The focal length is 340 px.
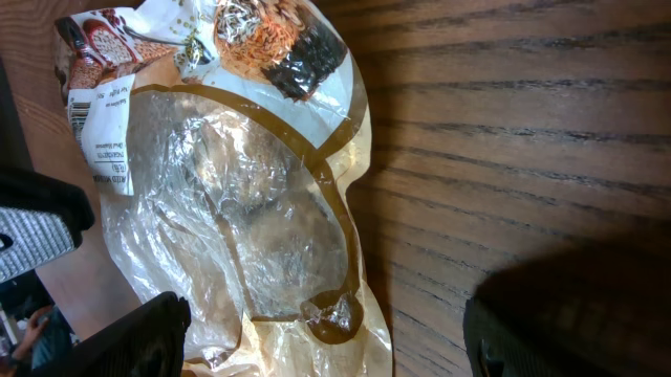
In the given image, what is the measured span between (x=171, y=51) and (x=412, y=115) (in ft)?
0.254

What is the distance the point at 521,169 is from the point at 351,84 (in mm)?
46

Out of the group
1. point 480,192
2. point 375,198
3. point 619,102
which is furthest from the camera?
point 375,198

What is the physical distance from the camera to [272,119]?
0.091 meters

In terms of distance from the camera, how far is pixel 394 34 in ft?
0.298

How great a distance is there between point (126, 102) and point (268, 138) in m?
0.059

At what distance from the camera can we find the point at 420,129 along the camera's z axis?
9.3cm

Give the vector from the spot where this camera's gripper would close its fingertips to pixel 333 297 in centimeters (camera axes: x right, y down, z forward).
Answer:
(0.1, 0.1, 1.6)

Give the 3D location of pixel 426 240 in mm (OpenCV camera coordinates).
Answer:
(28, 16, 100)

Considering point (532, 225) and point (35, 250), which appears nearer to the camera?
point (532, 225)

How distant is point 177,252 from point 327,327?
2.33 inches

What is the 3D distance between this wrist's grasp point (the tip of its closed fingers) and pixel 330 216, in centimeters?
2.7

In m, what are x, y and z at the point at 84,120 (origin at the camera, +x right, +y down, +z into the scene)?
(-0.093, -0.025, 0.127)

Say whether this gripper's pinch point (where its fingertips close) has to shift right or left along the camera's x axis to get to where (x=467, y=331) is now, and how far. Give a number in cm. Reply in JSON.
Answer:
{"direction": "right", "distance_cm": 3.8}

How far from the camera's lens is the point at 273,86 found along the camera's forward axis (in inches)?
3.59

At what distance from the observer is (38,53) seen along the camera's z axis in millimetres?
299

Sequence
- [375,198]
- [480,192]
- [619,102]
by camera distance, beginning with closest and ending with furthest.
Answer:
1. [619,102]
2. [480,192]
3. [375,198]

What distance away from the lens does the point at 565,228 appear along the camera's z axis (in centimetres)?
7.7

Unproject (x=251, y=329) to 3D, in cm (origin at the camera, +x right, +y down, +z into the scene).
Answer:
(-2.9, 5.2, 12.2)

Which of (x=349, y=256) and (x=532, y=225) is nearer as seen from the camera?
(x=532, y=225)

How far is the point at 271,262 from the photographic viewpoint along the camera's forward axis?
0.356ft

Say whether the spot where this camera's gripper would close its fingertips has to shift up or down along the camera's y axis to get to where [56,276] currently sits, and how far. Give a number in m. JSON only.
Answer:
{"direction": "down", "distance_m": 0.111}

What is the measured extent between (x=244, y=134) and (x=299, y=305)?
59 mm

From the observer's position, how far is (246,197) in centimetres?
10.1

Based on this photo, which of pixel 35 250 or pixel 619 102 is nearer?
pixel 619 102

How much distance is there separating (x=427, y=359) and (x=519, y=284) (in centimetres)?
4.3

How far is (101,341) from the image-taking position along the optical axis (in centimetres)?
6.4
